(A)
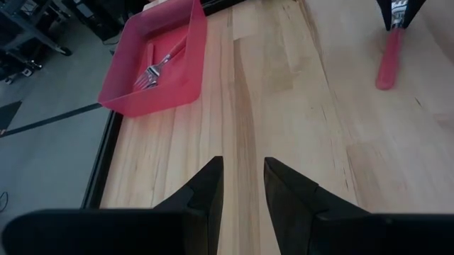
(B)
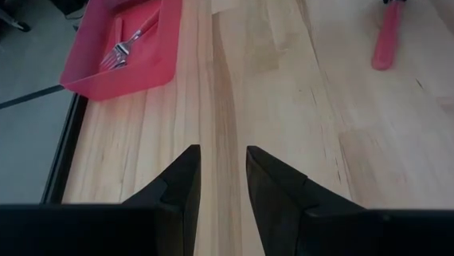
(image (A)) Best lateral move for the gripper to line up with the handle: right.
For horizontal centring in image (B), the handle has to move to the left.
